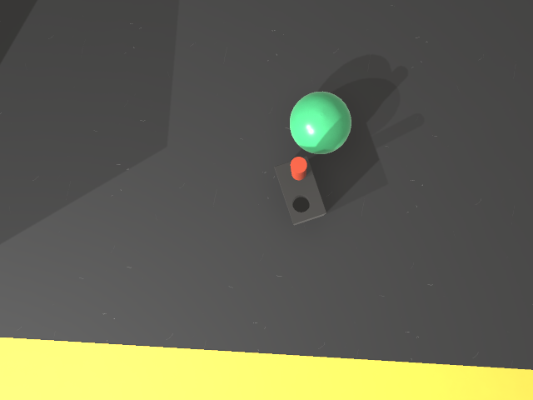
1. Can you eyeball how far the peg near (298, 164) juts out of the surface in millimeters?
48 millimeters
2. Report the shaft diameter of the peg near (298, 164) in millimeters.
15 millimeters
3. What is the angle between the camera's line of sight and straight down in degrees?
7 deg
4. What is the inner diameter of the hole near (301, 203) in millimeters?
18 millimeters
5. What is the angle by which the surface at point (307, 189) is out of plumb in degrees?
90 deg
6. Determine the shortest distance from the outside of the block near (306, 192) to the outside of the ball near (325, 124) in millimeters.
10 millimeters
